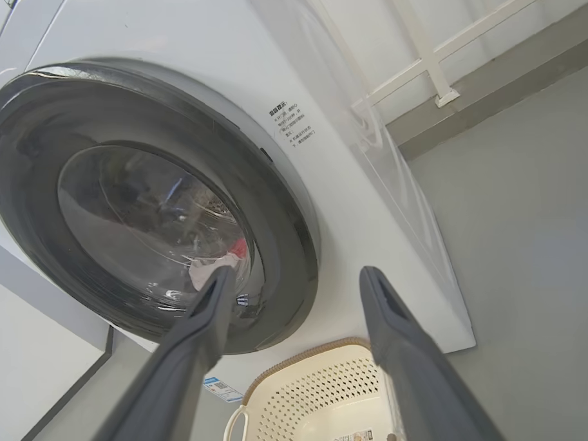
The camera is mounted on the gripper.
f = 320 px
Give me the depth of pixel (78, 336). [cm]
Depth: 143.5 cm.
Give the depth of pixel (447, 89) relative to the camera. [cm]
102.0 cm, roughly.
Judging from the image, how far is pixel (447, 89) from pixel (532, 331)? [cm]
Estimated: 81.2 cm.
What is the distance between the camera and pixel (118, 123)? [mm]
Somewhere near 319 mm.
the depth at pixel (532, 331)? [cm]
Roughly 47.7 cm.
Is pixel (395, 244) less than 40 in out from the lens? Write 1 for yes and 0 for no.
1
